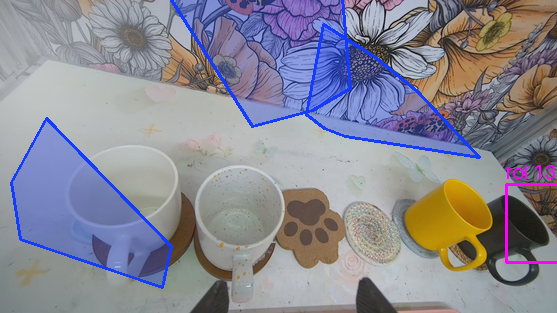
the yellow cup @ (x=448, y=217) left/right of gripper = Right
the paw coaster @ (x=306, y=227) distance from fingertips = 249 millimeters
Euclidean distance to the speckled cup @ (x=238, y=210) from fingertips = 227 millimeters
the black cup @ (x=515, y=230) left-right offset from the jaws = 342 millimeters right
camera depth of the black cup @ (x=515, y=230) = 332 millimeters
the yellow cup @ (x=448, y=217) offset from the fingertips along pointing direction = 192 millimeters
